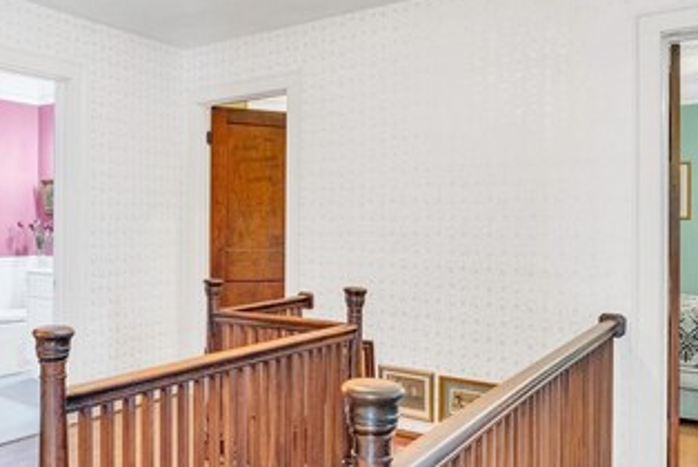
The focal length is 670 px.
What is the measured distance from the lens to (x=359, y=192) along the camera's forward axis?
4254 millimetres

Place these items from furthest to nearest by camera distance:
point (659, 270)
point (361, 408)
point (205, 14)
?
1. point (205, 14)
2. point (659, 270)
3. point (361, 408)

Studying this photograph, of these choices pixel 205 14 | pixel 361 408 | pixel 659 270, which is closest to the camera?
pixel 361 408

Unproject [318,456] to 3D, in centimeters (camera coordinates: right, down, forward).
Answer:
(-14, 89, 271)

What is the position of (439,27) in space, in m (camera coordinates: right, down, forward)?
(0.48, -1.17, 4.00)

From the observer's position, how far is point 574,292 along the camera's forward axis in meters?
3.67

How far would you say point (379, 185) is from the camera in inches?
165

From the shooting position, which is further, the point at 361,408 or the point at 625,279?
the point at 625,279

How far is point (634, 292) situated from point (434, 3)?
1.87 metres

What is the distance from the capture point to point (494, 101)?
12.7 ft

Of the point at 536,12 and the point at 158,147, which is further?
the point at 158,147

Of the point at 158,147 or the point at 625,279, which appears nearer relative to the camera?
the point at 625,279

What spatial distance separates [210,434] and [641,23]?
9.26ft

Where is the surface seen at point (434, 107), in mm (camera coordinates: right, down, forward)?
(453, -720, 4023)

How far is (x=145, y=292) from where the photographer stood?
4564mm

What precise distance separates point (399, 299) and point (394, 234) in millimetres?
383

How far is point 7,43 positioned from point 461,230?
2803mm

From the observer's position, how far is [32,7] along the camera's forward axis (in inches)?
146

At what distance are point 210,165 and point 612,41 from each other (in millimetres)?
2632

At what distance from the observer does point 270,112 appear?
5.15m

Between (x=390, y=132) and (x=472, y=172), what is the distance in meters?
0.56

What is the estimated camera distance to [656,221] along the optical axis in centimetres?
348

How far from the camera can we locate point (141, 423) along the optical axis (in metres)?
1.79
